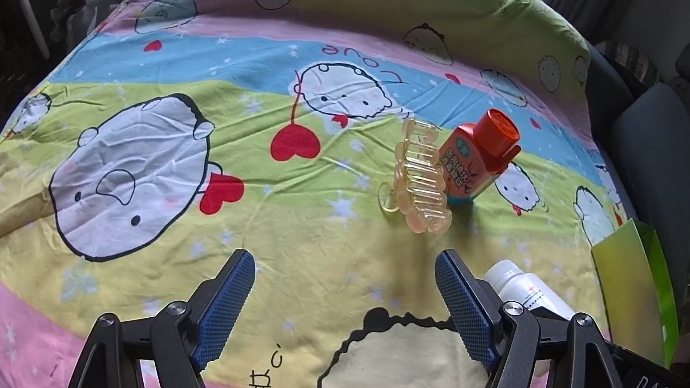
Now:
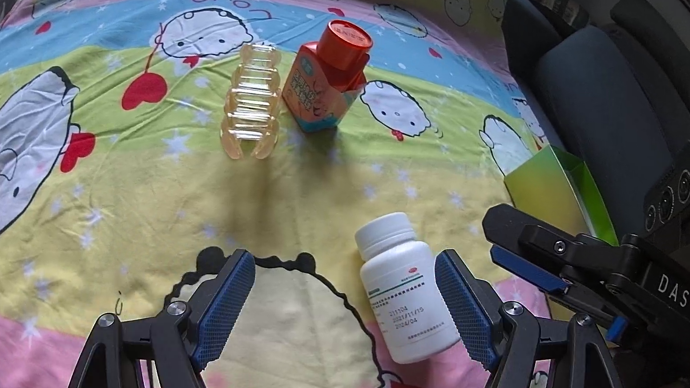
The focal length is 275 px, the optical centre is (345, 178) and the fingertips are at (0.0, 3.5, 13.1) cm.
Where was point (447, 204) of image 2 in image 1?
[551, 273]
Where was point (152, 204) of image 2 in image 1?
[323, 264]
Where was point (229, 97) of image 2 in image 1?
[401, 171]
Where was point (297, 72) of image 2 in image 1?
[450, 151]
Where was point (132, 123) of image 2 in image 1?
[286, 176]
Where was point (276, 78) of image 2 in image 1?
[434, 155]
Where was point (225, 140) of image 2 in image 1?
[413, 215]
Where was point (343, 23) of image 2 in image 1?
[496, 112]
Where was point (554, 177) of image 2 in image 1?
[633, 248]
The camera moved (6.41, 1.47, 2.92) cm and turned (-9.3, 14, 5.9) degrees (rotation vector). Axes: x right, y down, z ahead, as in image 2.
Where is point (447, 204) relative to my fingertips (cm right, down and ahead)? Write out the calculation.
In image 1: (551, 273)
Lens distortion: too large to triangulate
Depth ≈ 22.6 cm
Right of the camera ≈ 8.8 cm
Down from the camera ≈ 2.2 cm
Offset = (right, down, depth) - fingertips = (8.8, 2.2, 22.6) - (0.0, 3.5, 13.1) = (8.8, -1.3, 9.5) cm
Between the fingers? no
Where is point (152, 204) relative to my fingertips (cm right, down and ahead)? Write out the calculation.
In image 1: (323, 264)
Lens distortion: too large to triangulate
Depth ≈ 13.6 cm
Right of the camera ≈ -11.7 cm
Down from the camera ≈ 1.5 cm
Offset = (right, down, depth) - fingertips = (-11.7, 1.5, 13.6) - (0.0, 3.5, 13.1) = (-11.7, -2.0, 0.5) cm
Between the fingers? no
